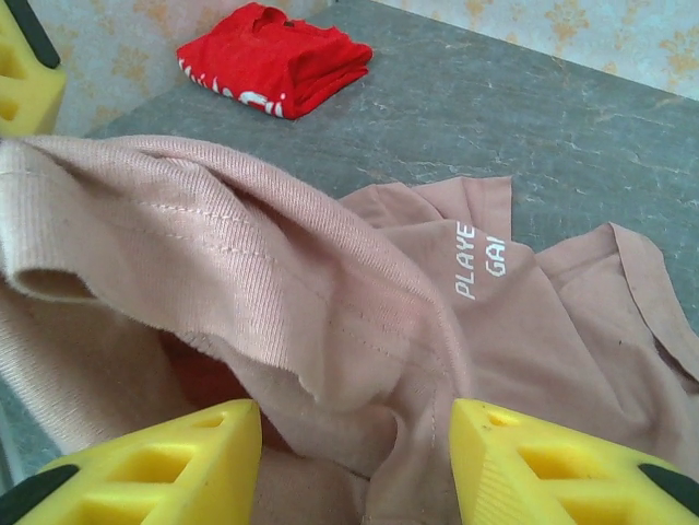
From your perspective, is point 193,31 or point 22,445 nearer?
point 22,445

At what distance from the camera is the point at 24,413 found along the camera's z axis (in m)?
0.340

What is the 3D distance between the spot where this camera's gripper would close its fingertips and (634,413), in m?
0.212

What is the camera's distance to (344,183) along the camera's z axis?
1.492ft

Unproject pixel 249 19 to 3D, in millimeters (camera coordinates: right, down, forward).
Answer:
(-161, -370, 655)

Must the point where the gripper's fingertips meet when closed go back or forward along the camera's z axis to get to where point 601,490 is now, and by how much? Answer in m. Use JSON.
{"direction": "back", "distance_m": 0.036}

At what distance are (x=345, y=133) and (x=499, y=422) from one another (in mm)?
464

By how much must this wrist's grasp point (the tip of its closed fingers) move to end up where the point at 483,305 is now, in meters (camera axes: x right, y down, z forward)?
(0.088, -0.003, 0.197)

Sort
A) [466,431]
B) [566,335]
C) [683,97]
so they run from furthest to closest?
[683,97]
[566,335]
[466,431]

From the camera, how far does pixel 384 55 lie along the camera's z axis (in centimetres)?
61.0

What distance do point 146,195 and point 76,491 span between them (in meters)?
0.054

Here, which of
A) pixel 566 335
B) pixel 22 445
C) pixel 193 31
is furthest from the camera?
pixel 193 31

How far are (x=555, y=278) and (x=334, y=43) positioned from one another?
16.14 inches

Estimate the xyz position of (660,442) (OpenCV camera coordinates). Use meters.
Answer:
(0.160, 0.096, 0.221)

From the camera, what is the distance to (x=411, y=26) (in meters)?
0.654

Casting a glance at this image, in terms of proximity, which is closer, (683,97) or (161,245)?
(161,245)

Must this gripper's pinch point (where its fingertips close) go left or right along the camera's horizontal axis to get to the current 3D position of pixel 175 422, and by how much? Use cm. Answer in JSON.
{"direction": "left", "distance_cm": 3.3}

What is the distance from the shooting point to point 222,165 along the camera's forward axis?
90mm

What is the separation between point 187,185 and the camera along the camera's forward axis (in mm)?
87

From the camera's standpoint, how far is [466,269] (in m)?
0.306

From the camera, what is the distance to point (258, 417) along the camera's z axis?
0.298 feet

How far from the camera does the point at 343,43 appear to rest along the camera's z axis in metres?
0.567

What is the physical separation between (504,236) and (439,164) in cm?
11.7

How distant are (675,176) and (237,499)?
0.474 meters

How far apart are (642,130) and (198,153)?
50.1 centimetres

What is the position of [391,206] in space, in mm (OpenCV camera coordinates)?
(35, -49, 395)

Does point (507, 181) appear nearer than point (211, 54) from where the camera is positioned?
Yes
